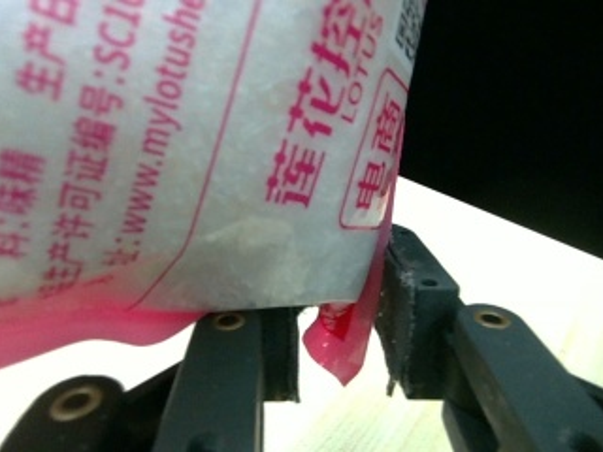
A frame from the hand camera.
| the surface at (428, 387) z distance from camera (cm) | 8 |
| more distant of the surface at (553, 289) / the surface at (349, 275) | surface at (553, 289) |
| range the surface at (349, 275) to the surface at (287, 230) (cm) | 2 |
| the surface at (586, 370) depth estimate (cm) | 19 |
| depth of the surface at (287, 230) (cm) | 7 |
